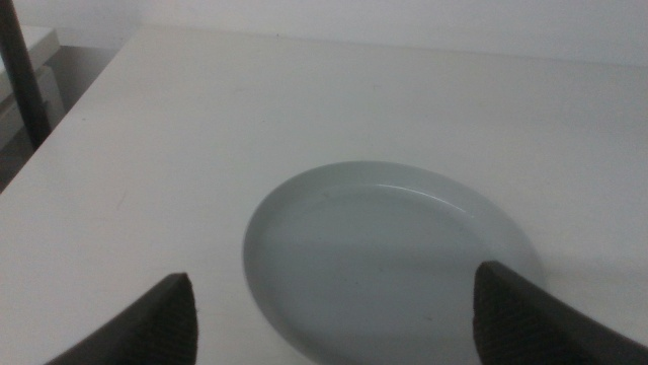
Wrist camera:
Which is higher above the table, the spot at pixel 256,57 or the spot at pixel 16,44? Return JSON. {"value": "spot at pixel 16,44"}
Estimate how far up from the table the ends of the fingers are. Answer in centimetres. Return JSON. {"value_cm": 12.2}
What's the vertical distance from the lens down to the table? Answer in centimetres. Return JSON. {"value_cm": 21.6}
